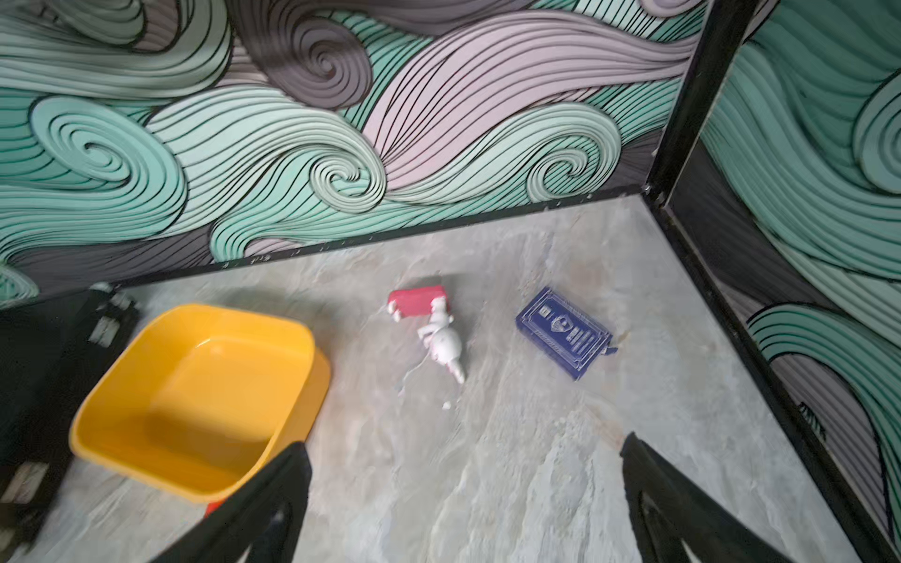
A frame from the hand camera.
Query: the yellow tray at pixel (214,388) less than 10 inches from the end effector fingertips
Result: no
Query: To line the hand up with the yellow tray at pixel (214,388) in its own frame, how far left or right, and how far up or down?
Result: left: 12.2 inches, down: 8.1 inches
